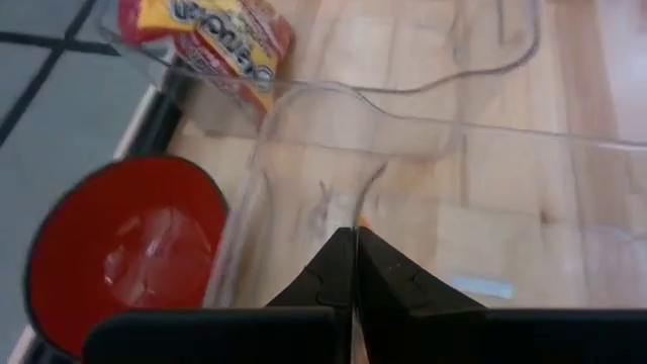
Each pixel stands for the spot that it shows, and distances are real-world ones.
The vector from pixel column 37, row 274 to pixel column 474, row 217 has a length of 27 cm.
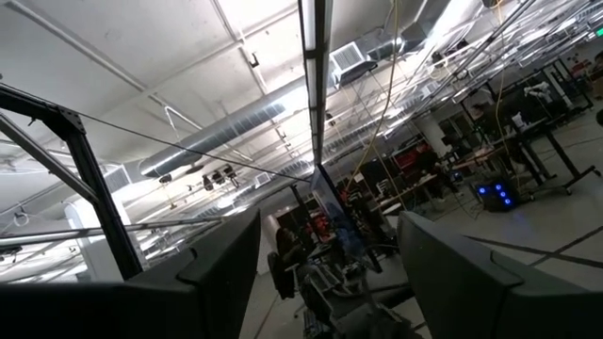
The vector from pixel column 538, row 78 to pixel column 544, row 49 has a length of 59 cm.
